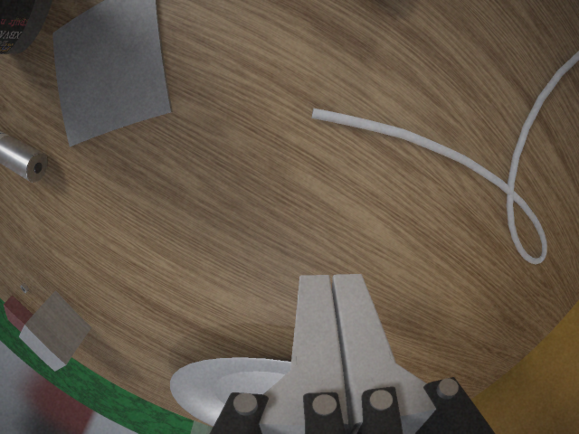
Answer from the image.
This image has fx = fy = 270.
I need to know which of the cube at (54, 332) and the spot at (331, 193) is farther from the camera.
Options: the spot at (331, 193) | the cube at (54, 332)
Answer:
the cube at (54, 332)
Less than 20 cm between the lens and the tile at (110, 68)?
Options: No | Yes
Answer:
Yes
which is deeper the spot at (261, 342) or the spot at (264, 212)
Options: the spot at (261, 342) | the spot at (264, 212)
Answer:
the spot at (261, 342)
